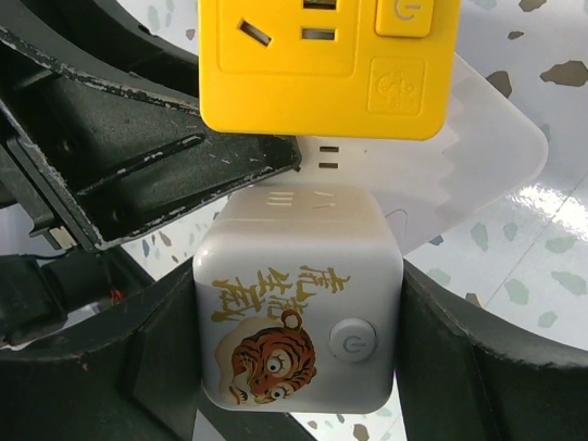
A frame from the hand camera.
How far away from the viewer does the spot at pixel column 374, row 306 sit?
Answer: 0.112m or so.
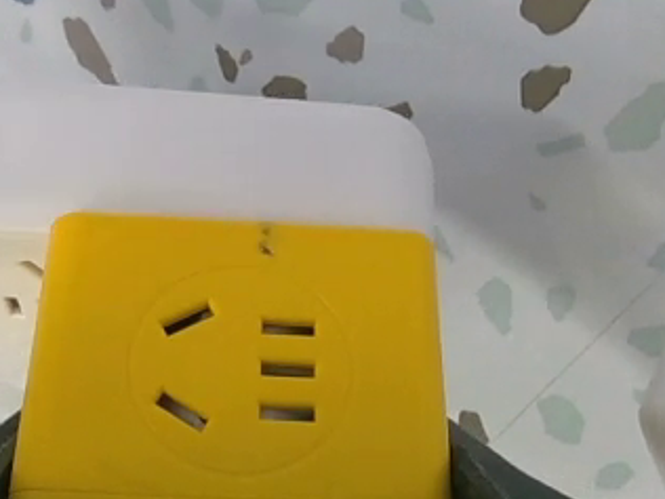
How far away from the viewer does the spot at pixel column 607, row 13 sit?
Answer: 0.180m or so.
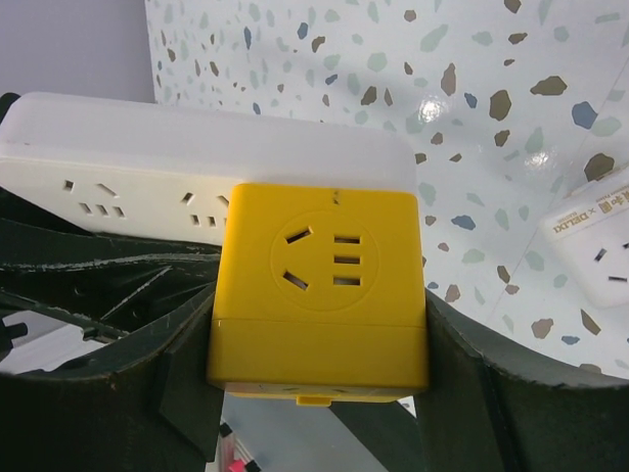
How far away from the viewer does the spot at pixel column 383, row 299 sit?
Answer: 0.108m or so.
